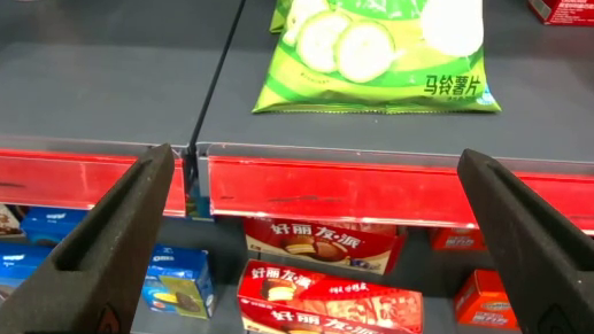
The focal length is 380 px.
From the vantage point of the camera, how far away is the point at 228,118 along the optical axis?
0.273m

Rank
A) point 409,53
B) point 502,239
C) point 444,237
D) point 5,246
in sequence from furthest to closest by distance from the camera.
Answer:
1. point 444,237
2. point 5,246
3. point 409,53
4. point 502,239

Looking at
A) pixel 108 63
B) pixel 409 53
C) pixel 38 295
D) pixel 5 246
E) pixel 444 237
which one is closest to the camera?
pixel 38 295

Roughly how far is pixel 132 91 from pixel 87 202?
0.093m

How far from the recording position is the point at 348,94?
0.257 m

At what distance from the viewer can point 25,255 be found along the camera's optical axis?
513 mm

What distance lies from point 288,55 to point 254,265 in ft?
1.157

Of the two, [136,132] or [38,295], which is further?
[136,132]

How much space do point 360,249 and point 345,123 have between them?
0.376 metres

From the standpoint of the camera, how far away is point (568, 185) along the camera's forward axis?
24.1cm

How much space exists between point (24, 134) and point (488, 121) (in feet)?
1.083

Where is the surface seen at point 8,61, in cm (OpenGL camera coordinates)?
(-25.1, 9.2, -32.2)

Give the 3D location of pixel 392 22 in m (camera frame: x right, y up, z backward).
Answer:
(0.061, 0.093, -0.241)

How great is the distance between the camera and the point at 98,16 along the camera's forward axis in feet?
1.242

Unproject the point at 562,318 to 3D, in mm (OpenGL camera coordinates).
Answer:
(54, -31, -76)

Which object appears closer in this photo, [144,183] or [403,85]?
[144,183]

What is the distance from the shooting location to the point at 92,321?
0.227 feet

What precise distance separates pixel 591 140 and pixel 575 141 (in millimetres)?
12

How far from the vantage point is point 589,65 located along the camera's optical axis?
0.319 metres

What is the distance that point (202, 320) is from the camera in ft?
1.932

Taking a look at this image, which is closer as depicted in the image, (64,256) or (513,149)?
(64,256)

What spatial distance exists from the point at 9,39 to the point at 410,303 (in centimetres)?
53.5

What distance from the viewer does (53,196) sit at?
0.878ft
